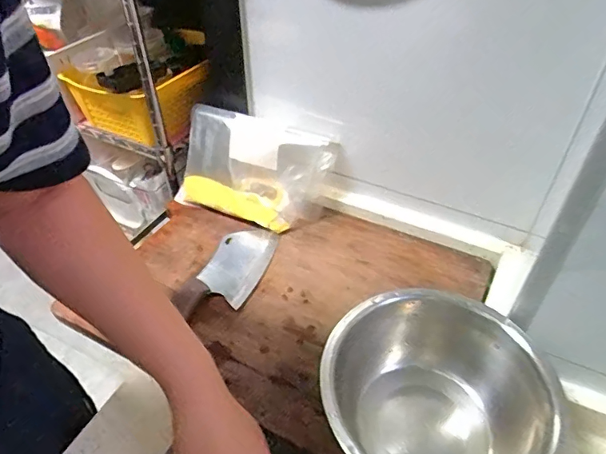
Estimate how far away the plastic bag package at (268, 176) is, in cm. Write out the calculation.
Opposite edges: (187, 153), (324, 191)
True size: about 22.2 cm
Size in the image = sqrt((324 - 187)^2 + (191 - 153)^2) = 142 px
Focal length: about 460 px
Distance from the camera = focal length * true size / size in the image = 460 * 22.2 / 142 = 71.9 cm
